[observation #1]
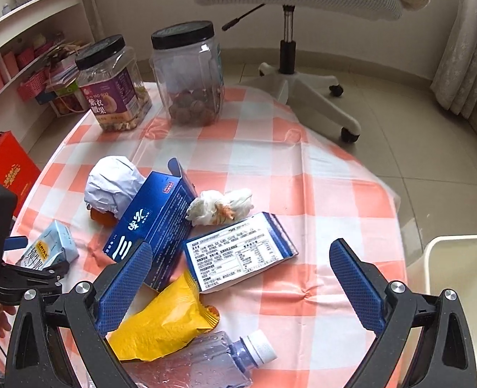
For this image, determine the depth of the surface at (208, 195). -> 8.7 in.
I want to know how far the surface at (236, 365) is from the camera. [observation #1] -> 5.2 in.
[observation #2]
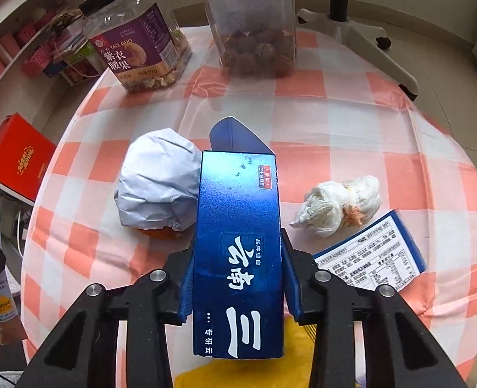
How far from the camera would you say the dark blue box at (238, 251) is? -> 3.8 in.
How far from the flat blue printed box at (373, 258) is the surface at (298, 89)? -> 7.2 in.
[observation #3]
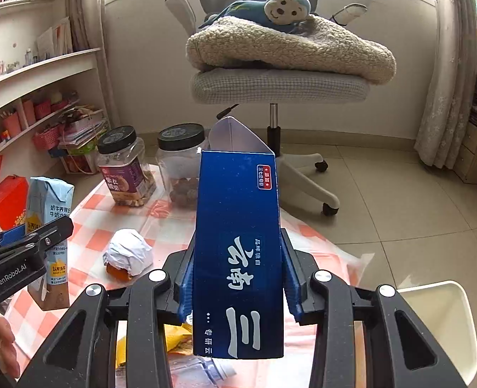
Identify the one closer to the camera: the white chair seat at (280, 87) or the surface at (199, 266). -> The surface at (199, 266).
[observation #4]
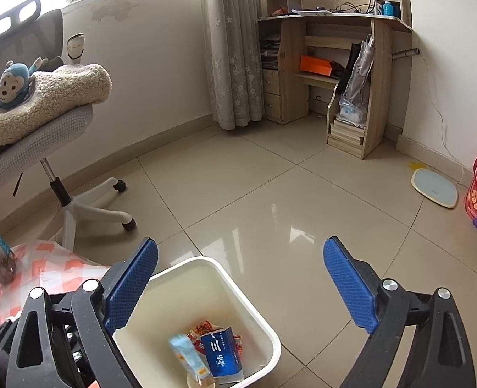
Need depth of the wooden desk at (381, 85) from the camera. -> 31.5 in.
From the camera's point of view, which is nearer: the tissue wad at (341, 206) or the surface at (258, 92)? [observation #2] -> The tissue wad at (341, 206).
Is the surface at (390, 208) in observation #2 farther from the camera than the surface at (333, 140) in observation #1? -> No.
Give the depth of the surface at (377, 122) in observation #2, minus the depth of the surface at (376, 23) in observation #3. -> -22.3 in.
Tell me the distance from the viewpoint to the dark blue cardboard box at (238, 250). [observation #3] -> 3.8 in.
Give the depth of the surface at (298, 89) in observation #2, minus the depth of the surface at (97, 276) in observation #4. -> -5.9 in.
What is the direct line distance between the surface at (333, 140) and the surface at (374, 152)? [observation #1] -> 6.1 in.
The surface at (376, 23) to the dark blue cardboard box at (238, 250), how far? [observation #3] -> 54.7 in.
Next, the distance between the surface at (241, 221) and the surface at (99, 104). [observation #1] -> 12.6 in.
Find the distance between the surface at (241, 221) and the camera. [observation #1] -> 8.8 in.
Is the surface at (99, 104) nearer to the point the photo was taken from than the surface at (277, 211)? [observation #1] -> No.
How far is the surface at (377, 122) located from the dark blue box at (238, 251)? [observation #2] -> 7.6 in.
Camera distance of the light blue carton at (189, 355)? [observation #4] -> 12.2 in.
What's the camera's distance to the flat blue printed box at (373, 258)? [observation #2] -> 5.0 in.
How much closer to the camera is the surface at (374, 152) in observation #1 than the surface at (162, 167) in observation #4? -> 19.9 in.
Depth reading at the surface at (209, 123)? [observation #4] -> 57.5 in.
